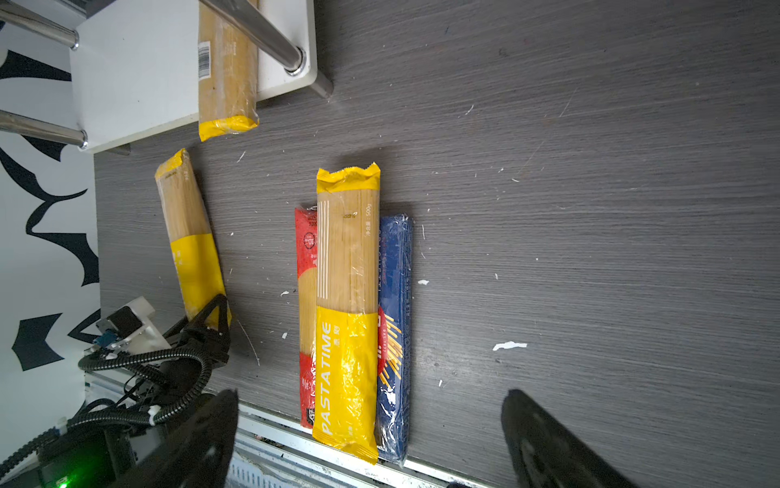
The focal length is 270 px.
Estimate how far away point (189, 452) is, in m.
0.068
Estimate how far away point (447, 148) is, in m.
0.322
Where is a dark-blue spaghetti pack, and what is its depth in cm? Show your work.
Position in the image: (391, 428)
Edges: (378, 338), (409, 339)
Apparent size = sqrt((409 - 378)**2 + (339 - 338)**2) = 31 px
Real size ~ 3.7 cm
Depth = focal length * real size / apparent size = 270 * 3.7 / 31 = 32.2 cm
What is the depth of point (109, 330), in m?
0.316
